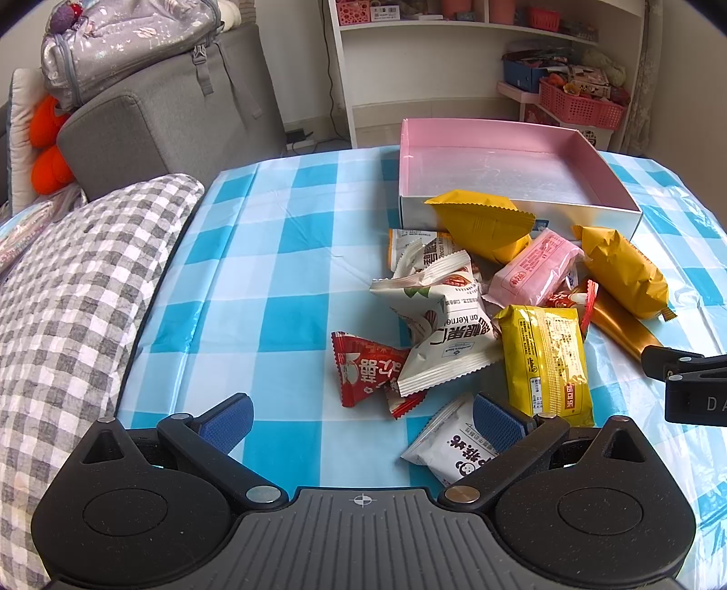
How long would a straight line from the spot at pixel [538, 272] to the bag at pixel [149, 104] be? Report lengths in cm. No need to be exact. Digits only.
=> 50
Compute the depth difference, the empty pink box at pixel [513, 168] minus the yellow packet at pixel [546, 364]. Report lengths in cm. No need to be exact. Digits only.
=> 20
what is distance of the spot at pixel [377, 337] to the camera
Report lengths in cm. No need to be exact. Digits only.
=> 26
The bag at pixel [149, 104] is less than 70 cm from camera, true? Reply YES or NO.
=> YES.
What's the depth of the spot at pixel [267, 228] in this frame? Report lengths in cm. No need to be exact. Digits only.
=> 35
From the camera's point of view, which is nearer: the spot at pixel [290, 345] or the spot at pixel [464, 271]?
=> spot at pixel [464, 271]
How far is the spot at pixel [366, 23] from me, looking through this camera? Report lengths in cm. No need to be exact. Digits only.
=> 76
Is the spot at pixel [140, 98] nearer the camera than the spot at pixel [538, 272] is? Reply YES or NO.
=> NO.
